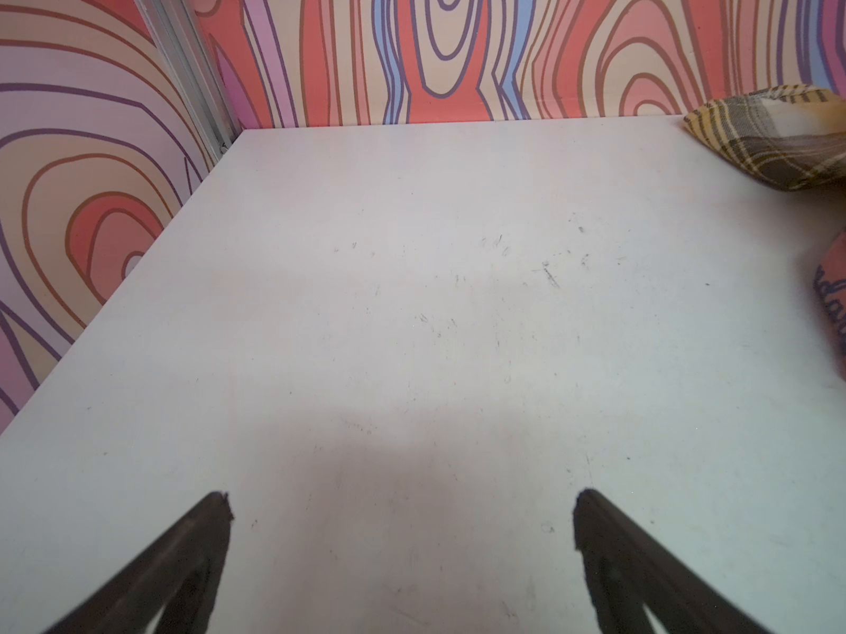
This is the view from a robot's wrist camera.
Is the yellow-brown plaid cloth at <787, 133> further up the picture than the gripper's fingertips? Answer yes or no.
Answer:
Yes.
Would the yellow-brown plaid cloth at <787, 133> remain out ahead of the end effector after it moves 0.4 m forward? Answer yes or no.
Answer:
No.
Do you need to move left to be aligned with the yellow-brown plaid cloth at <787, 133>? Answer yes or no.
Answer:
No.
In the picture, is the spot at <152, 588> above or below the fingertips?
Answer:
Below.
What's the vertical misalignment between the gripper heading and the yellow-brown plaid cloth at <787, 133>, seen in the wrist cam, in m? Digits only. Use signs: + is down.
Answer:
-0.080
